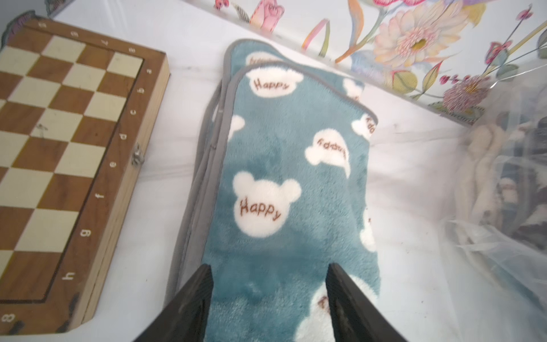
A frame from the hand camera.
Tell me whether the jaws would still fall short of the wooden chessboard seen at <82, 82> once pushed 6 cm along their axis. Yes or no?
yes
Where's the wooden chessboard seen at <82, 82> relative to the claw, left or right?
left
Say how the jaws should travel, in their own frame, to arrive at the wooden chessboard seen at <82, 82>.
17.4 cm left, 7.4 cm up and 12.9 cm forward
